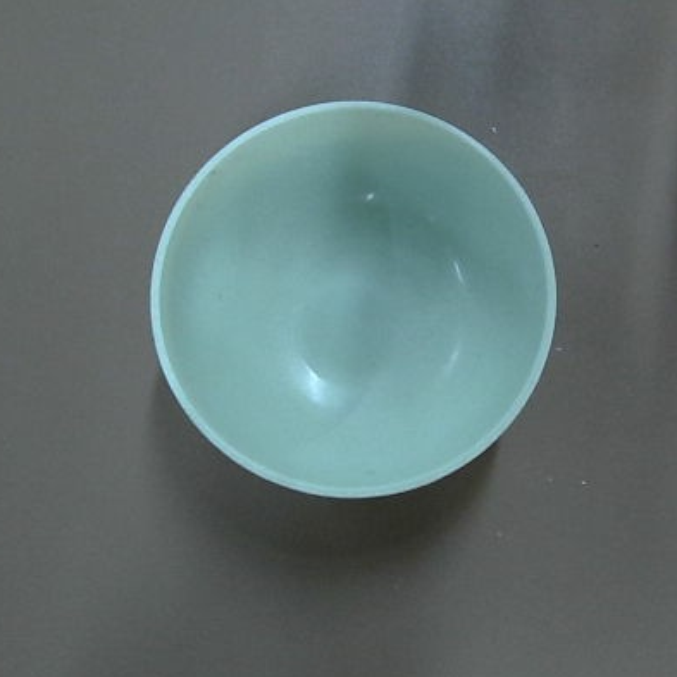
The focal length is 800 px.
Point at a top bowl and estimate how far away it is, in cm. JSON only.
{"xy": [352, 274], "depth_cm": 31.9}
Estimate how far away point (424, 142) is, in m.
0.284
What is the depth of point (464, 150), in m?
0.279
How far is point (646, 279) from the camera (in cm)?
32.6
